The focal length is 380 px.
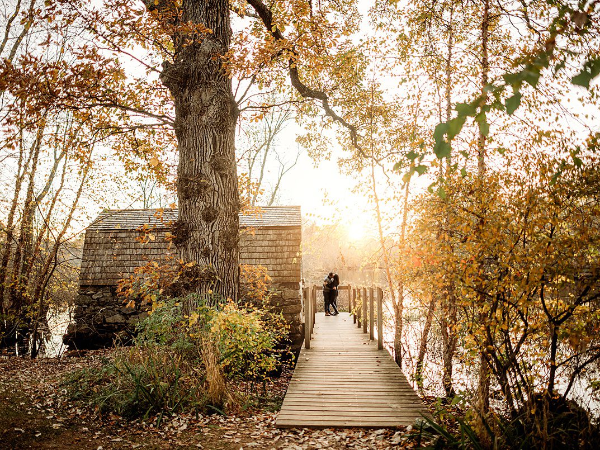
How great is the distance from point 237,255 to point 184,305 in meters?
1.17

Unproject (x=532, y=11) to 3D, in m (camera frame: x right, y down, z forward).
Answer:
(4.24, -3.91, 7.05)

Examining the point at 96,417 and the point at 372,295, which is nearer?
the point at 96,417

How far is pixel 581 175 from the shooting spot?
3595 mm

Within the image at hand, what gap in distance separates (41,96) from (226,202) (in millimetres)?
3377

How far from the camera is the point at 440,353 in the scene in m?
9.25

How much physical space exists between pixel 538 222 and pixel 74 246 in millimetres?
11834

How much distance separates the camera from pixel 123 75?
639 cm

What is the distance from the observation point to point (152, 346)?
17.3 feet

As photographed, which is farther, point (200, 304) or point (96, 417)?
point (200, 304)

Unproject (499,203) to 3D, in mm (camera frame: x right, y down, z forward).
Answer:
(2272, -248, 4397)

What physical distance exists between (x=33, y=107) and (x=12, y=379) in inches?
192

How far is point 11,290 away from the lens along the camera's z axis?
39.2ft

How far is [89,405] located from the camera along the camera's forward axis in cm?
493

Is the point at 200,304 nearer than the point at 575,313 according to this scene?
No

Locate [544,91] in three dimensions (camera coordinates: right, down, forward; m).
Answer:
(4.18, -2.28, 6.59)

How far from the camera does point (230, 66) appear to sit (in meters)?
6.09

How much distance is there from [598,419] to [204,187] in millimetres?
5588

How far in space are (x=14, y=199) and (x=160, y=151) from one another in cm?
594

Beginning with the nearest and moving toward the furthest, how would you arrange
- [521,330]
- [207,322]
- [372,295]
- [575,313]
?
[575,313] → [521,330] → [207,322] → [372,295]

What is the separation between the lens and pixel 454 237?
4.68m

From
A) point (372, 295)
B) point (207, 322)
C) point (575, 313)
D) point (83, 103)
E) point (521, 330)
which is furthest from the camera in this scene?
point (372, 295)

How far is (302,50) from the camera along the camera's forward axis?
21.3 feet
